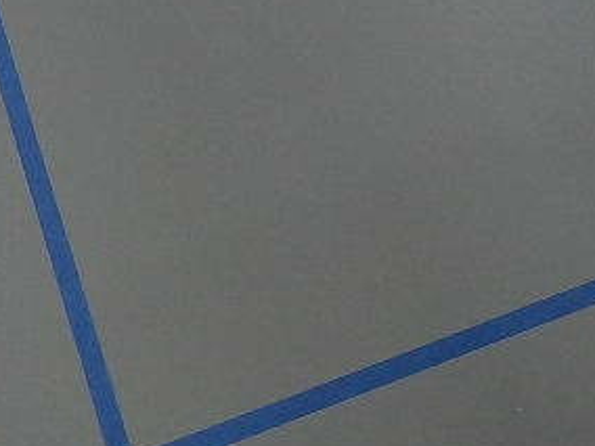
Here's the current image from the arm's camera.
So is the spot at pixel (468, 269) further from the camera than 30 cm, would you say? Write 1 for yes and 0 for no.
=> 1
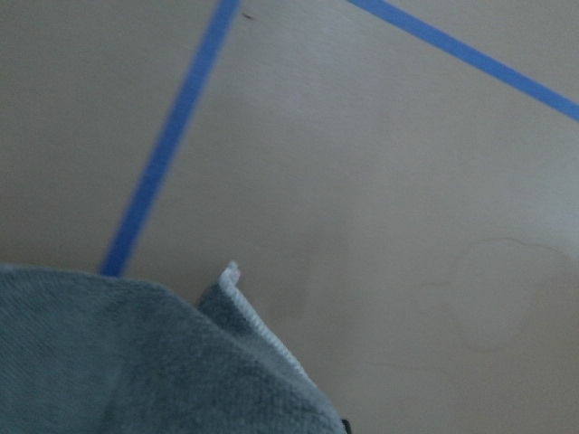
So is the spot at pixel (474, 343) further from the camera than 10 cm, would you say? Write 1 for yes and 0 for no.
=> 1
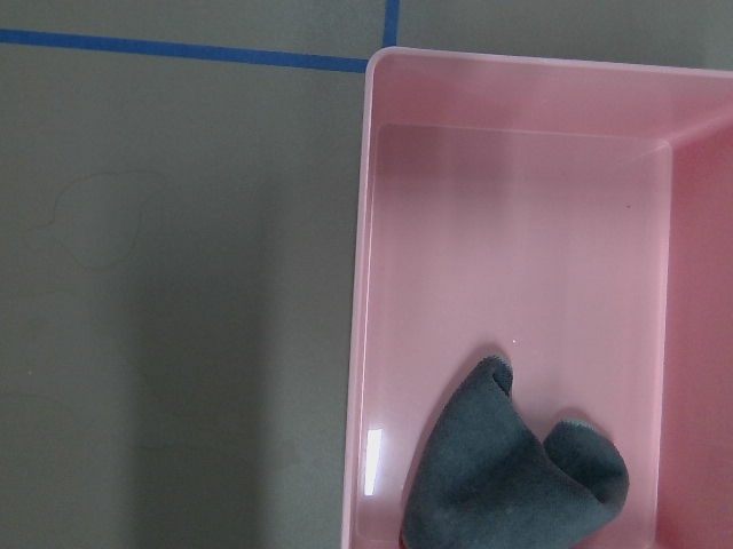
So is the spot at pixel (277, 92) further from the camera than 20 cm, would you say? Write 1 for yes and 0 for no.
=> 1
